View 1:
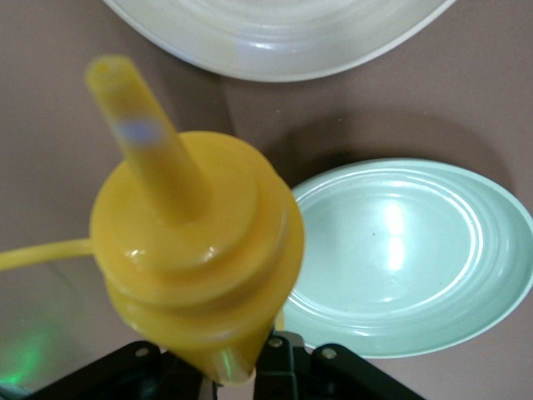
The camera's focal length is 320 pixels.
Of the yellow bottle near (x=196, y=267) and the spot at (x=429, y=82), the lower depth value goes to the yellow bottle near (x=196, y=267).
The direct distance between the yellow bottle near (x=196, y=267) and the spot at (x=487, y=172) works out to 196 mm.
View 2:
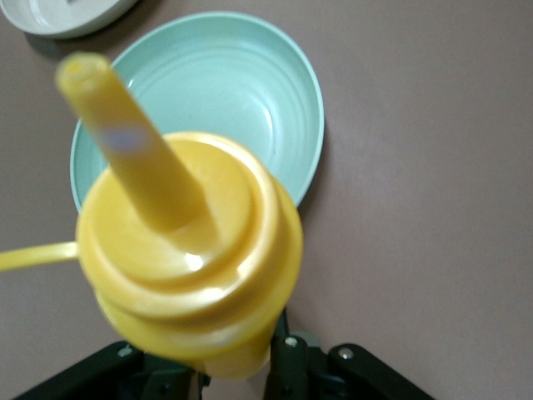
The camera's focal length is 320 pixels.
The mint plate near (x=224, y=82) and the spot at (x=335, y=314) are 188 mm apart.
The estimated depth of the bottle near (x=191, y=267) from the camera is 67 mm.
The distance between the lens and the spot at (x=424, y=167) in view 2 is 208 mm.
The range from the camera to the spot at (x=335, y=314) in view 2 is 202 mm.
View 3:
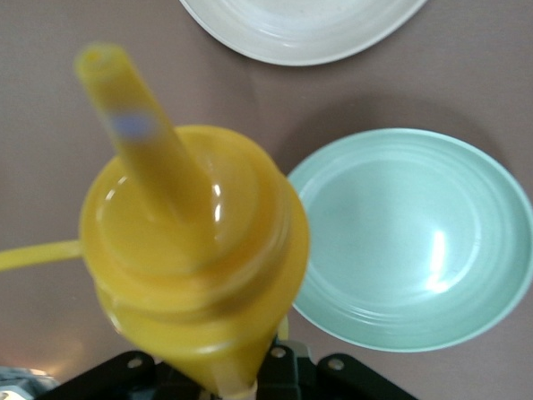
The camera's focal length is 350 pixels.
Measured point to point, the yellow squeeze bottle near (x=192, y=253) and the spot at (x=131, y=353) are 58 mm apart.
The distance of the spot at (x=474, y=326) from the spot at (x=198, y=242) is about 282 mm.
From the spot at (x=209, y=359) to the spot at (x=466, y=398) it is 359 mm.
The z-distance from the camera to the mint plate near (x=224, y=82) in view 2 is 253 mm.
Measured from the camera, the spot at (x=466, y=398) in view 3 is 339 mm away.
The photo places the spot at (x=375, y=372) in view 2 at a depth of 100 mm.
